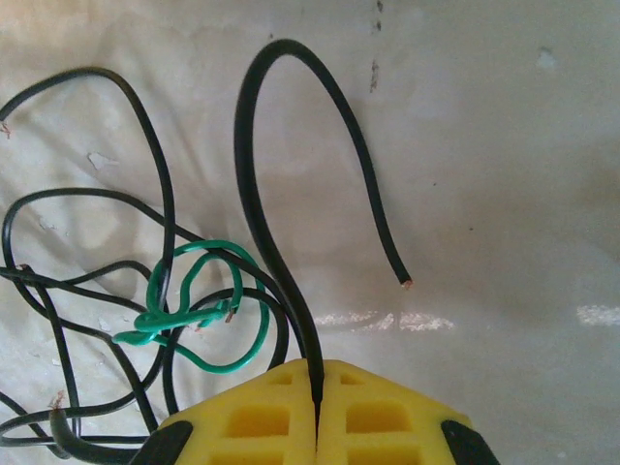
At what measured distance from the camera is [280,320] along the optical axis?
0.130m

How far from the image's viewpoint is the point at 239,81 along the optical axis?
118mm

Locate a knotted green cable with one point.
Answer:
(199, 315)

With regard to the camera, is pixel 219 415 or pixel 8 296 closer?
pixel 219 415

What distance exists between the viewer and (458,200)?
0.102 meters

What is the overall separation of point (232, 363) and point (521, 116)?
124 millimetres

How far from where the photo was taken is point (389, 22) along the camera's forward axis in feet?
0.318

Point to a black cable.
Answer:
(245,145)

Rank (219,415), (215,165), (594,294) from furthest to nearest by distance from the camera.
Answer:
(215,165), (594,294), (219,415)

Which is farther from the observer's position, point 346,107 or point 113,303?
point 113,303

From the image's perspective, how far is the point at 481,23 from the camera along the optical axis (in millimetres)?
89

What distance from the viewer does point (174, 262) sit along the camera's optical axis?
0.488 ft

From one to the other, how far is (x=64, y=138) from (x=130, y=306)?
0.248 feet

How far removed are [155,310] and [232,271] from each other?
1.23 inches

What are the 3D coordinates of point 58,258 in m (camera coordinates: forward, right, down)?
(0.179, -0.119, 0.010)

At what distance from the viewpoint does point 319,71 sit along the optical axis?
106 millimetres

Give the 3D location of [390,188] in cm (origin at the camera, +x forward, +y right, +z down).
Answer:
(10.8, 2.3, -1.4)

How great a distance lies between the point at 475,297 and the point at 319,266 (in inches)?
1.87

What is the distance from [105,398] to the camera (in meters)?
0.194
